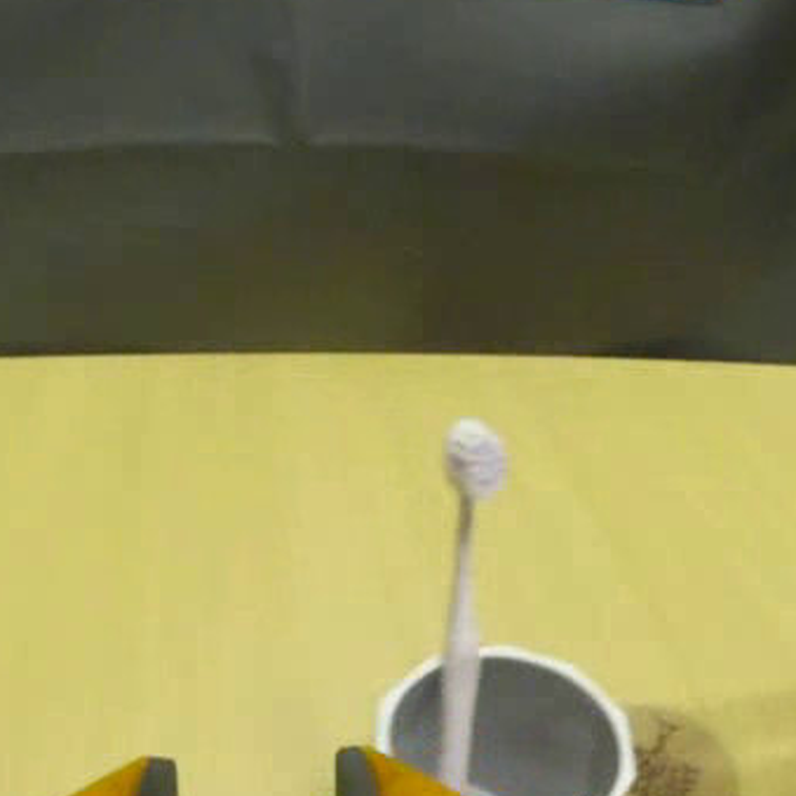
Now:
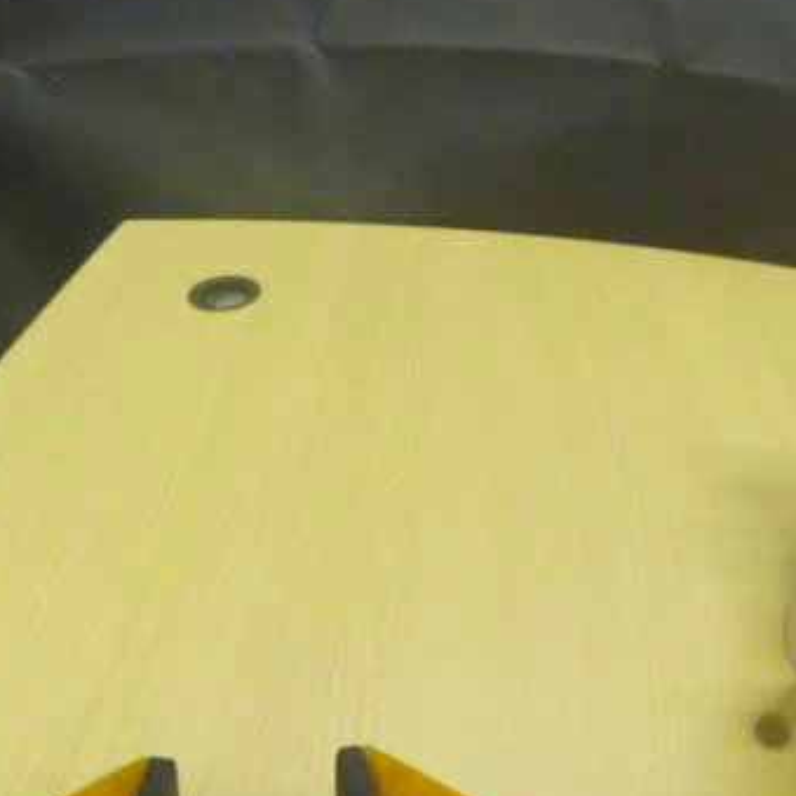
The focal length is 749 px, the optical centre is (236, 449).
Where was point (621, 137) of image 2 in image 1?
[246, 226]
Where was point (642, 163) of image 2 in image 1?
[273, 252]
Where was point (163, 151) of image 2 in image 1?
out of view
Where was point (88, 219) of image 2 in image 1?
out of view
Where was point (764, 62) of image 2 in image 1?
[413, 119]
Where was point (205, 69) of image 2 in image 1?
out of view
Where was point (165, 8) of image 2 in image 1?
out of view
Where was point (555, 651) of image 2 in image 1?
out of view
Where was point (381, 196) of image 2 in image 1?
out of view
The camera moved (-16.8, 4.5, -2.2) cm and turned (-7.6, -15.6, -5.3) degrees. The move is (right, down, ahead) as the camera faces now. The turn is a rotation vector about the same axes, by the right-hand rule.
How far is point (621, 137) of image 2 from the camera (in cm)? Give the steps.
In image 1: (246, 226)
Lens distortion: too large to triangulate
Depth by eye ≈ 59.0 cm
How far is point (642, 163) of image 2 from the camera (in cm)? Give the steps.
In image 1: (273, 252)
Lens distortion: too large to triangulate
Depth by eye ≈ 59.9 cm
